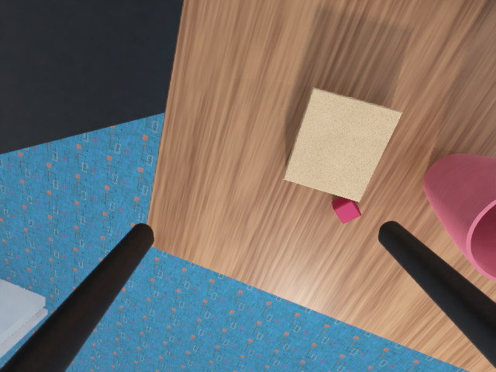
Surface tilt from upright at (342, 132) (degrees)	90
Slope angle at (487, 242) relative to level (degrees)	83
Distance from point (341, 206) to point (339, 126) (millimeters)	85
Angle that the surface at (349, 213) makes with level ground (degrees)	0
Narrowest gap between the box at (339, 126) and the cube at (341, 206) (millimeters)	5
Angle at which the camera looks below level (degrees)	65
